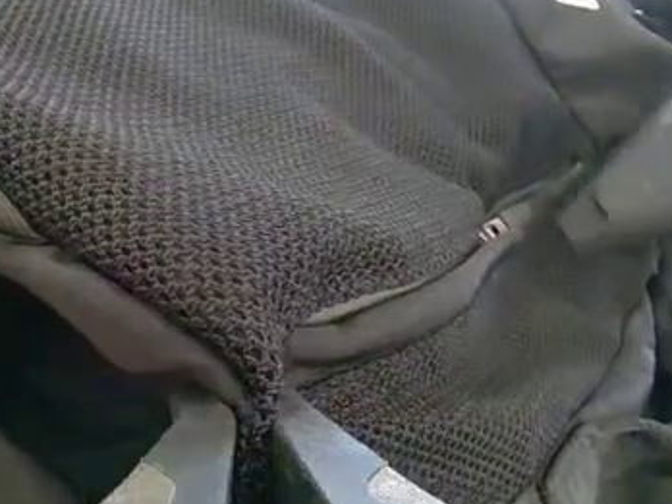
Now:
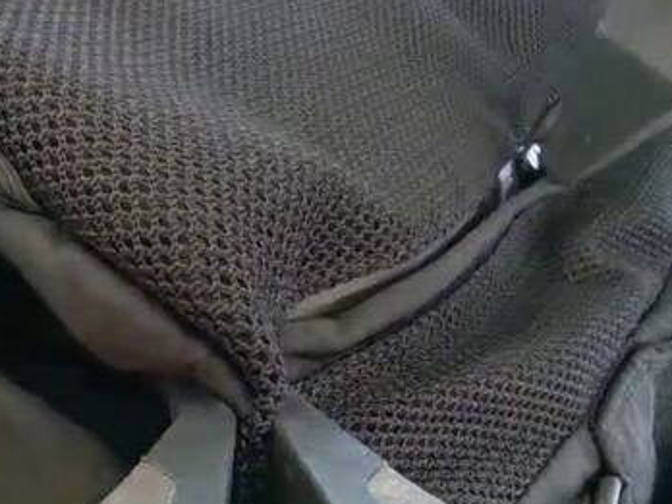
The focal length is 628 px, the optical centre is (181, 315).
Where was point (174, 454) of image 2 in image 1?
on the gripper
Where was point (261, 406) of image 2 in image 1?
on the gripper
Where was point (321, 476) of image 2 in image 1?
on the gripper
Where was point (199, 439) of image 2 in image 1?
on the gripper
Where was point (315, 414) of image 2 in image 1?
on the gripper
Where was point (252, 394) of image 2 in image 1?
on the gripper
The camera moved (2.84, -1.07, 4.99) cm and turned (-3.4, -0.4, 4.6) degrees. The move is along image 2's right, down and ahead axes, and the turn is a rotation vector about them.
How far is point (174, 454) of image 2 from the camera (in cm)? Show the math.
Same point in image 1: it moves with the camera, so can't triangulate
Depth by eye ≈ 7.9 cm
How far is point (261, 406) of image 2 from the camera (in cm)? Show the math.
Same point in image 1: it moves with the camera, so can't triangulate
Depth by eye ≈ 9.5 cm
